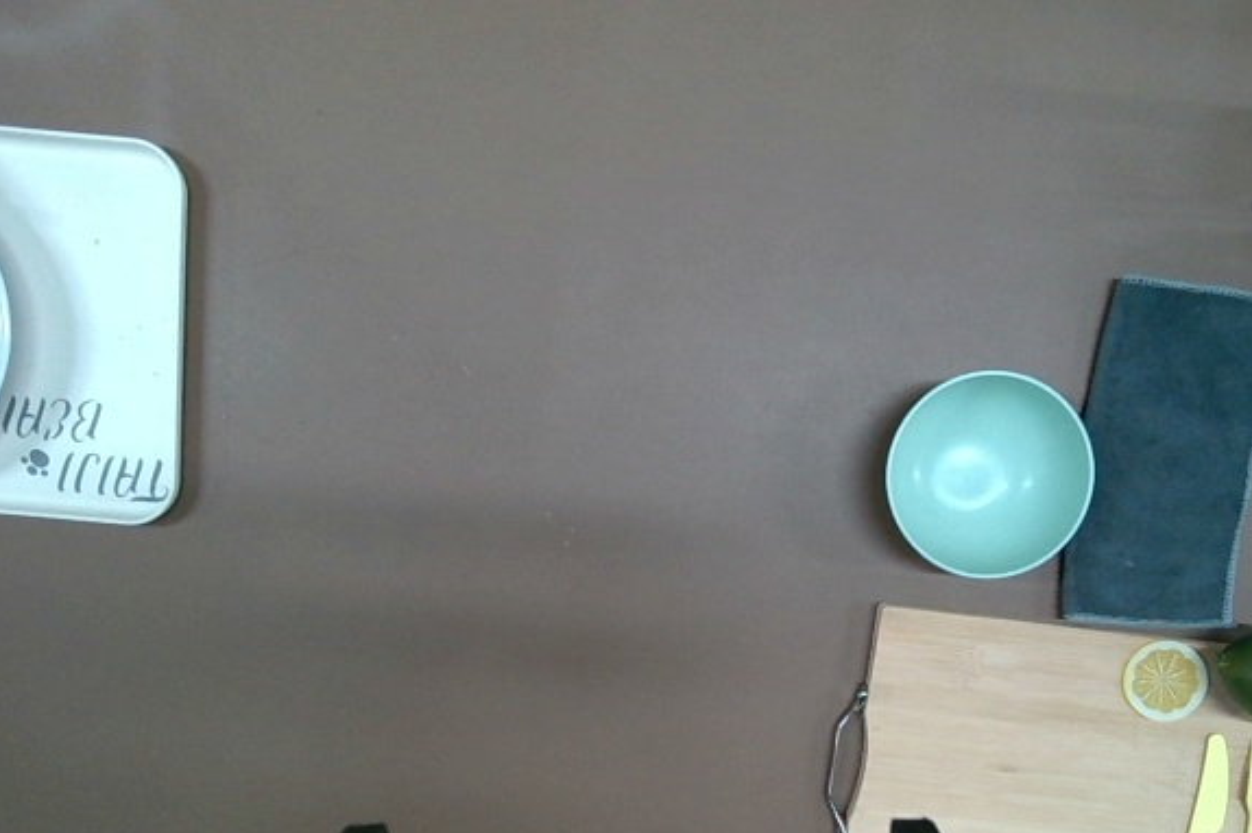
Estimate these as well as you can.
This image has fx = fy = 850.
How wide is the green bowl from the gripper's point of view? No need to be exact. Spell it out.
Thirteen centimetres
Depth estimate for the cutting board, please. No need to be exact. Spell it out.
Sixty centimetres
